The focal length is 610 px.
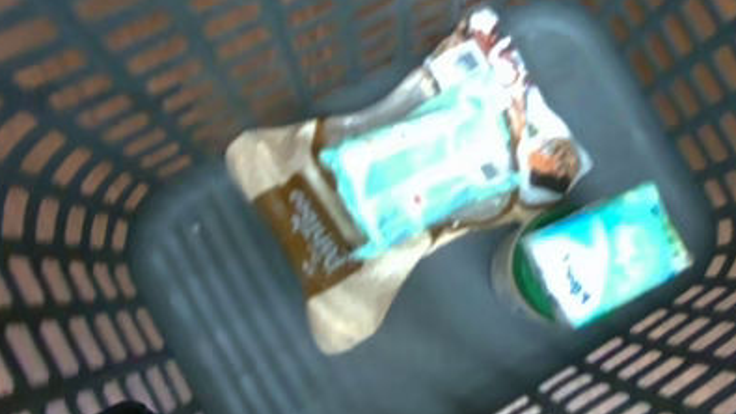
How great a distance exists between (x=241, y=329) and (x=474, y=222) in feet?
0.537

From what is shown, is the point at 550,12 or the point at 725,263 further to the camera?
the point at 550,12

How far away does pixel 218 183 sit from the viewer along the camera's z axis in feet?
1.336

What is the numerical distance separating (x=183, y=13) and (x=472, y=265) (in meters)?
0.234

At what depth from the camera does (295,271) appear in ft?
1.188

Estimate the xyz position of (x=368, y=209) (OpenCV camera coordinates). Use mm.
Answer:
(1, 2, 344)

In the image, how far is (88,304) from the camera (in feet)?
1.076

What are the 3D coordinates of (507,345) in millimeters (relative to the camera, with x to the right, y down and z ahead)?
(94, 93, 394)

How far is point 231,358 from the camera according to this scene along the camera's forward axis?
39.6cm

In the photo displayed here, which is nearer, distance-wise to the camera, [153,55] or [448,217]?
[153,55]

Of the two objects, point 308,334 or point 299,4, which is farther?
point 308,334

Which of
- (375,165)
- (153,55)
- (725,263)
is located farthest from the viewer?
(725,263)

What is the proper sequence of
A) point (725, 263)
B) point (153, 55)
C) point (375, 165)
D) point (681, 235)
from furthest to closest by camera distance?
point (681, 235) > point (725, 263) > point (375, 165) > point (153, 55)

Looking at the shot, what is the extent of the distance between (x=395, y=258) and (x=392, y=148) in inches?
2.68

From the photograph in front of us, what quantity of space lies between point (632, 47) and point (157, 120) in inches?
11.97

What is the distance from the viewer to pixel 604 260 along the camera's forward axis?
0.959 feet

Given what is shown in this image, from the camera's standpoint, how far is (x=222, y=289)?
0.402 meters

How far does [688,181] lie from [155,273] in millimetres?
363

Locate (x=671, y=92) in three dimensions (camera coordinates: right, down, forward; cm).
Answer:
(20.3, -7.7, 38.2)

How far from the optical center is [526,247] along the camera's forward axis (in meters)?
0.309

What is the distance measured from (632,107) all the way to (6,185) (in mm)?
375

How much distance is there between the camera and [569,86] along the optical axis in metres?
0.423

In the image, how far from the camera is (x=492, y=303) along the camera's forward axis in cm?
39.9
